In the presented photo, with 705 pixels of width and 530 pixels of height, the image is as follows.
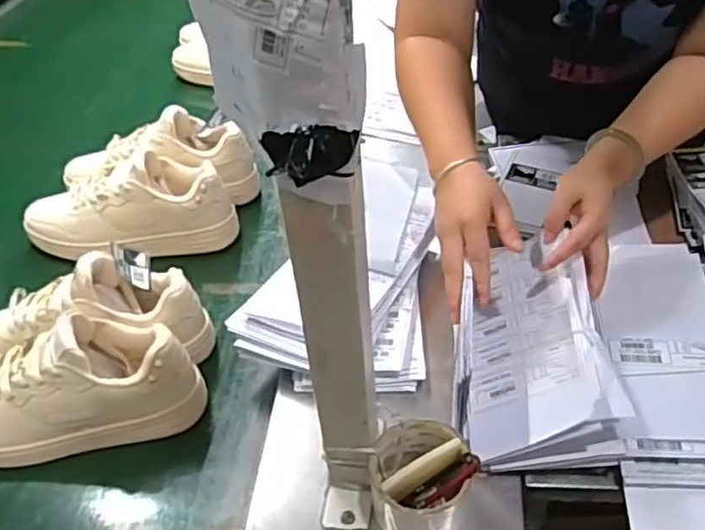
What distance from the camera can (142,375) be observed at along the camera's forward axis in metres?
0.620

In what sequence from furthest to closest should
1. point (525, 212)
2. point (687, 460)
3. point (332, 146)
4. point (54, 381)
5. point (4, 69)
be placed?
point (4, 69), point (525, 212), point (54, 381), point (687, 460), point (332, 146)

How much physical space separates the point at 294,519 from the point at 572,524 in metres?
0.473

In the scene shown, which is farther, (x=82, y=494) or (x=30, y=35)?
(x=30, y=35)

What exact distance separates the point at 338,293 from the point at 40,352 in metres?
0.351

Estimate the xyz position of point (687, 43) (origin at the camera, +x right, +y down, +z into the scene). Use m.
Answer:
(0.362, -0.239, 0.699)

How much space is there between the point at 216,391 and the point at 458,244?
0.297 meters

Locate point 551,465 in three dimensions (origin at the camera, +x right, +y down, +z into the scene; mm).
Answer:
(176, 178, 562)

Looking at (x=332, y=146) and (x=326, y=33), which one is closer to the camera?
(x=326, y=33)

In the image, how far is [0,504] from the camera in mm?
621

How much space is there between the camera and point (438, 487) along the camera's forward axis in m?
0.520

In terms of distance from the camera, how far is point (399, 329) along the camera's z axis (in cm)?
68.3

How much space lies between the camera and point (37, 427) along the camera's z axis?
63.2 centimetres

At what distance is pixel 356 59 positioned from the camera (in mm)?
322

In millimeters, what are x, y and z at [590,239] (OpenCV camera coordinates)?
(235, -25, 636)

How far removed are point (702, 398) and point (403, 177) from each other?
363 mm

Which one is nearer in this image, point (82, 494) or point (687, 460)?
point (687, 460)

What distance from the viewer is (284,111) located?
0.328m

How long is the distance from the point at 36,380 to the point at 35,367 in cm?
1.2

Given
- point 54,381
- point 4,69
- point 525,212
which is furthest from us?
point 4,69

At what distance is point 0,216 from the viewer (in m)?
0.956

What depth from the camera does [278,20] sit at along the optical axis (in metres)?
0.297

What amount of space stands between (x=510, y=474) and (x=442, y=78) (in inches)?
16.21
